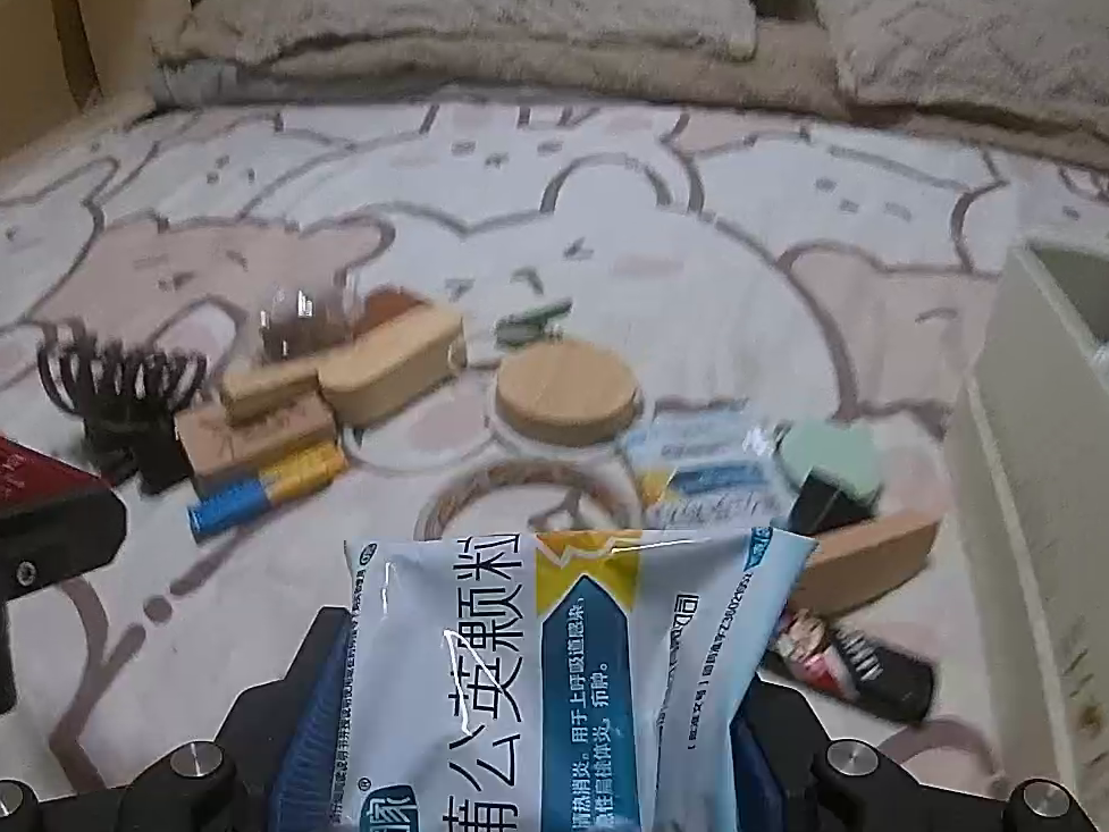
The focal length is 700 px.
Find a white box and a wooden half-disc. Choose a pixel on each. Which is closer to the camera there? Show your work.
White box: pixel (1092, 635), depth: about 14.7 cm
Wooden half-disc: pixel (569, 394), depth: about 32.1 cm
Compare the depths: 14.7 < 32.1
Closer: white box
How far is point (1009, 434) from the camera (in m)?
0.225
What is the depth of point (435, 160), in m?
0.617
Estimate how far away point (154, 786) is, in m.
0.067
